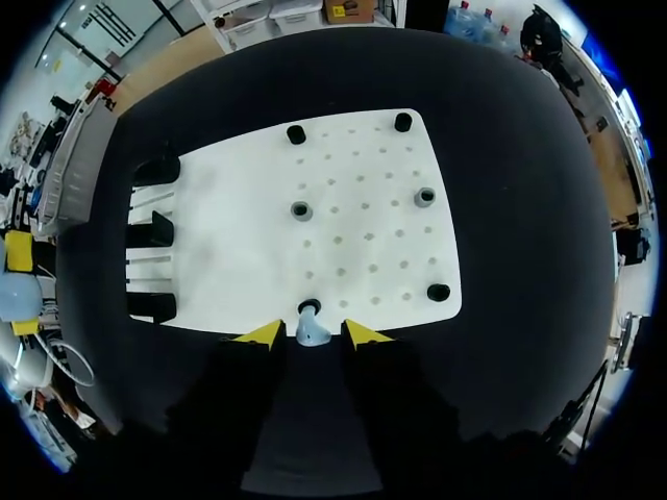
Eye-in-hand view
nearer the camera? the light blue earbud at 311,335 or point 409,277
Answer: the light blue earbud at 311,335
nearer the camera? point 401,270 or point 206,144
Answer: point 401,270
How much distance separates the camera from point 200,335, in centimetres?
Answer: 14.8 cm
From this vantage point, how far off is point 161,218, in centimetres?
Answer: 13.3 cm
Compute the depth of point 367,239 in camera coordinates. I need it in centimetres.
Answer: 13.5 cm
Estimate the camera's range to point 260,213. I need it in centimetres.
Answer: 14.8 cm
